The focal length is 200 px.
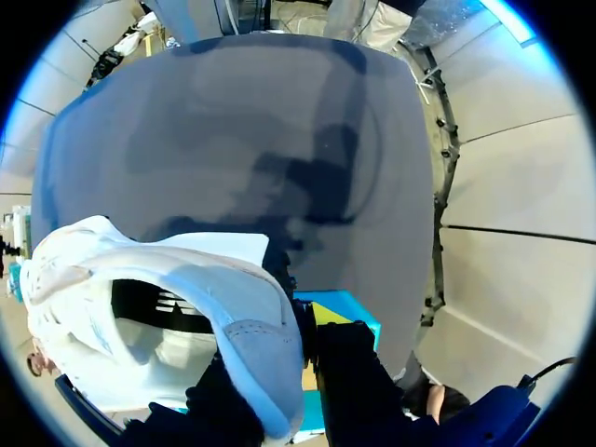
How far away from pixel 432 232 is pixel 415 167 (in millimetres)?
164

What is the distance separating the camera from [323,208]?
1.202 ft

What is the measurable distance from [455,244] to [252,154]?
1.334 m

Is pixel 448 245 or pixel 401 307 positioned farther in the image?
pixel 448 245

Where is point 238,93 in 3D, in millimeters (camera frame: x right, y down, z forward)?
(-121, -285, 333)

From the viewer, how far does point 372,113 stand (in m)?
0.369

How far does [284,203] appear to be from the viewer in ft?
1.174

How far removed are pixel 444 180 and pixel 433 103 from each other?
2.505ft

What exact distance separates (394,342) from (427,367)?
1168 millimetres

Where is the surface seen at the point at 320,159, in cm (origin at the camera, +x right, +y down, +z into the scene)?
(4.7, -13.1, 36.1)

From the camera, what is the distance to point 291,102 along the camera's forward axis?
34.8 cm

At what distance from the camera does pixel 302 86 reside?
34.7 cm

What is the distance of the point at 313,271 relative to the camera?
0.371 meters

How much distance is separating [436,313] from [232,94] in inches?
74.01

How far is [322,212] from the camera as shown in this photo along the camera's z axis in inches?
14.44

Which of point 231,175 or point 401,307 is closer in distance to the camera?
point 231,175

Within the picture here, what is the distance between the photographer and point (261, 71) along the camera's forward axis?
1.097 feet

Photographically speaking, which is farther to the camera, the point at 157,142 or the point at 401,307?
the point at 401,307

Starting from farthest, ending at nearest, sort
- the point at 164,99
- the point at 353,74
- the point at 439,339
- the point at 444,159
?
the point at 444,159 → the point at 439,339 → the point at 353,74 → the point at 164,99

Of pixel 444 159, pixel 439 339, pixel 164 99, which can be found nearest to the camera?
pixel 164 99

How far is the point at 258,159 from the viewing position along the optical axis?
348 mm

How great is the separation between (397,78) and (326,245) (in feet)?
1.634

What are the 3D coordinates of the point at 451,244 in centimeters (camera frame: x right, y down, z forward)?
(106.0, 11.2, 104.0)
